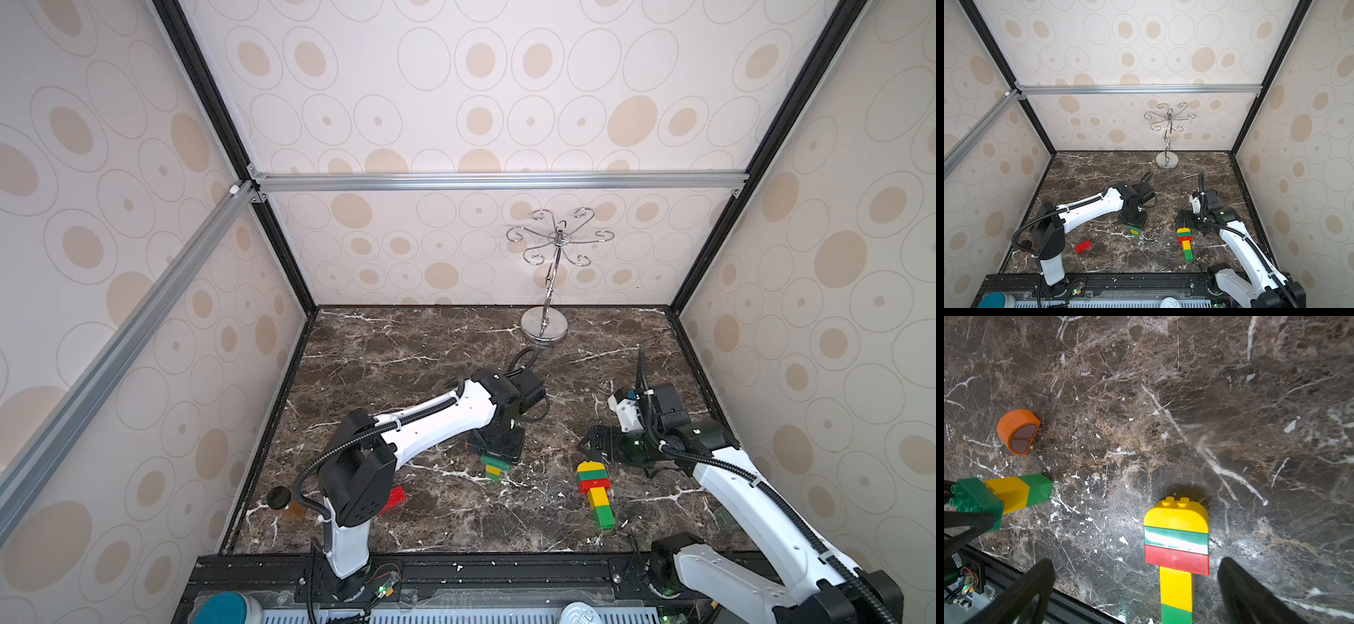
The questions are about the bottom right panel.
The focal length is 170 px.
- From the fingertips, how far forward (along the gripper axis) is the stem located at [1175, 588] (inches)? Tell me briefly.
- The axial distance from the jaws to the stem located at [1175, 588] is 1.7 in.
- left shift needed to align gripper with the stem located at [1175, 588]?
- no
